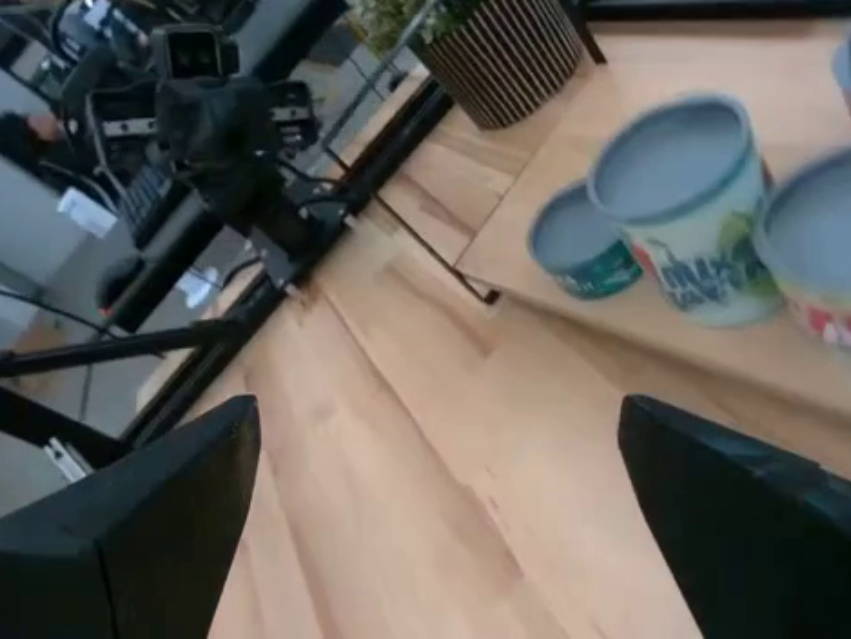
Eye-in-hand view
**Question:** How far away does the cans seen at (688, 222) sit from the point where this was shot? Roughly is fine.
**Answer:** 22 cm

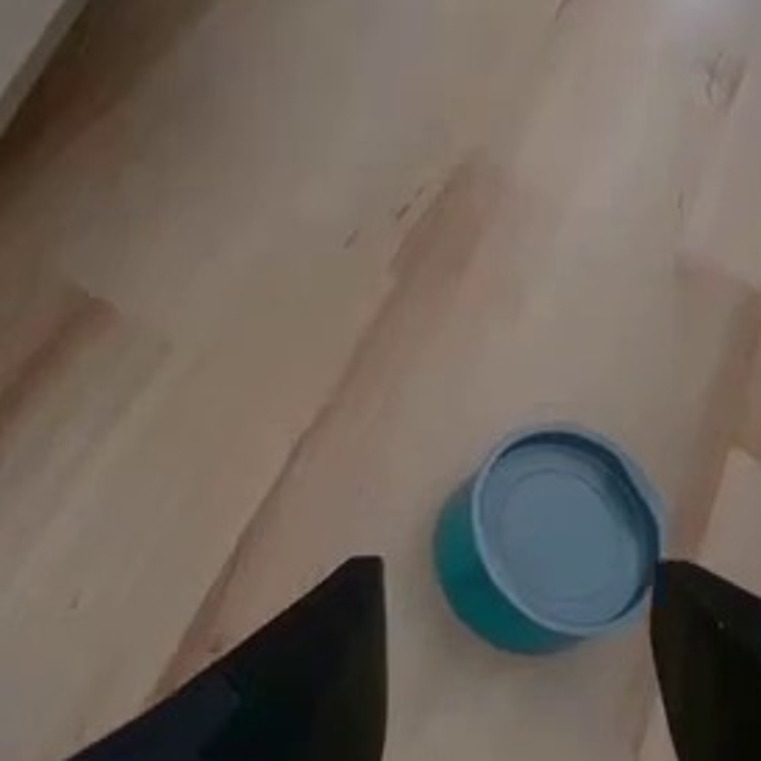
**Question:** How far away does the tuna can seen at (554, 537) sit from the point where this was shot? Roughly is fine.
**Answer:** 27 cm

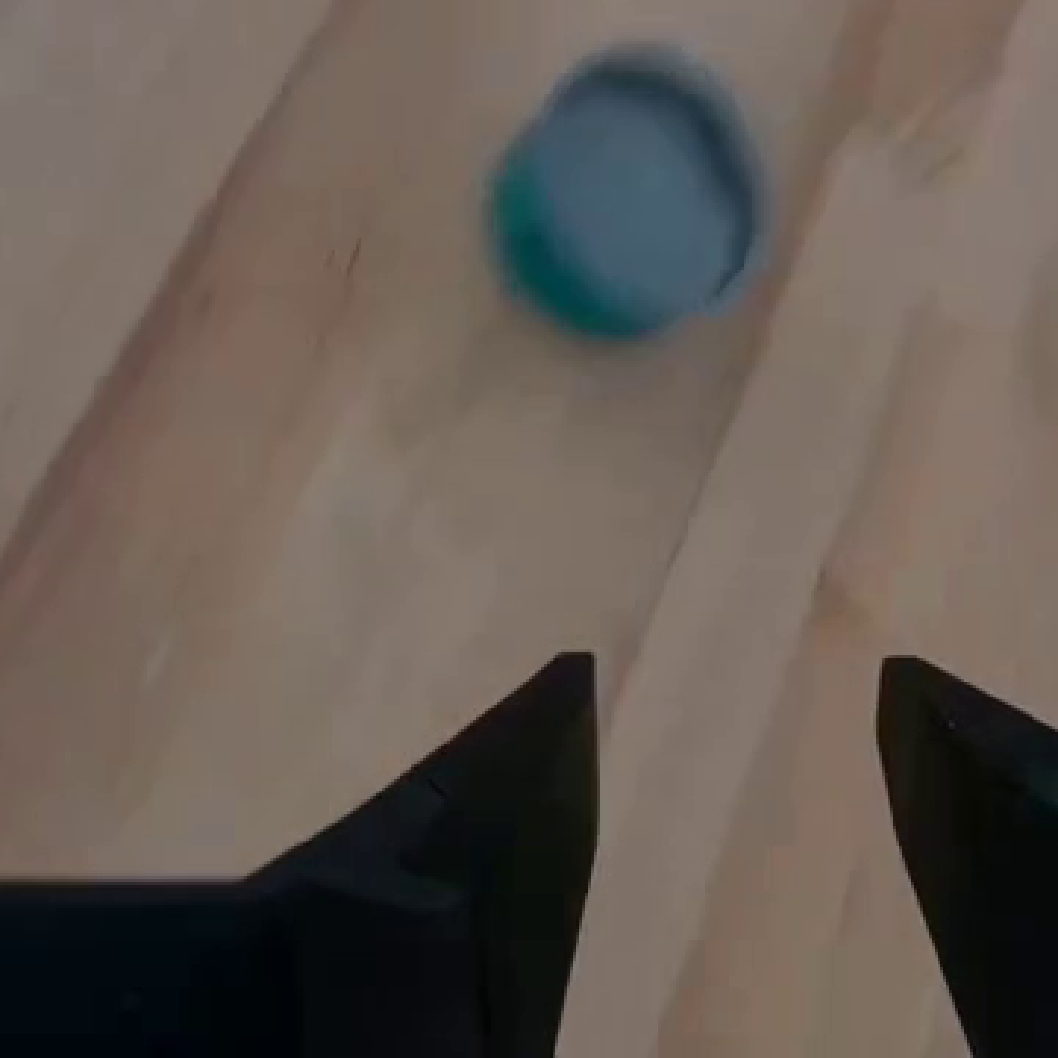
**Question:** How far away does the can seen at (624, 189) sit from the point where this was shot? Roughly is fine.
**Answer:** 23 cm

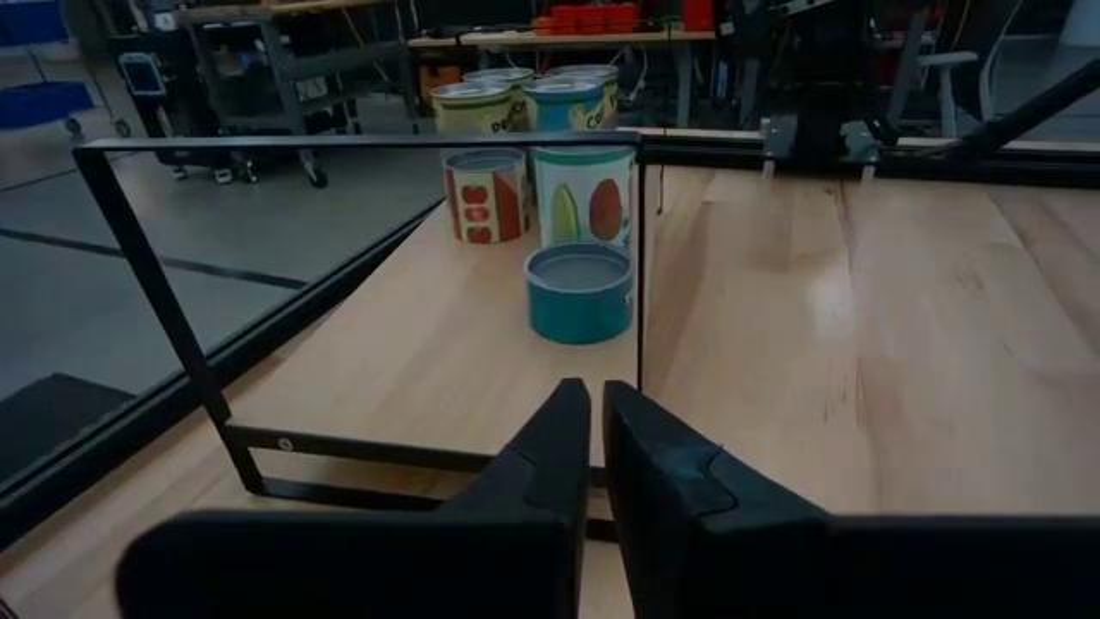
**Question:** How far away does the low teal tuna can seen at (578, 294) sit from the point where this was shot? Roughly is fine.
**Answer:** 30 cm

